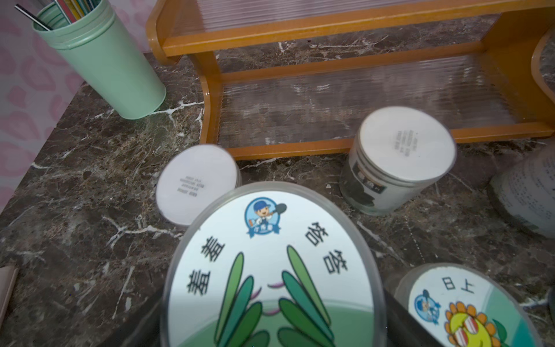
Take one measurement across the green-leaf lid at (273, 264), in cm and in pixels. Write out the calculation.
Physical span ~ 7.8 cm
Edges: (170, 264), (375, 264)
Span in the image = 375 - 170 = 205 px
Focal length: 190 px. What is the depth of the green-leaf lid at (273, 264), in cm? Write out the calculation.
Depth = focal length * physical span / span in the image = 190 * 7.8 / 205 = 7.2 cm
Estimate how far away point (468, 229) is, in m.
0.235
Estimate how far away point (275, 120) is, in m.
0.337
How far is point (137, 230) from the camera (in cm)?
28.3
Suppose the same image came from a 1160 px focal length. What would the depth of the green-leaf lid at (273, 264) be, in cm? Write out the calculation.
Depth = focal length * physical span / span in the image = 1160 * 7.8 / 205 = 44.1 cm
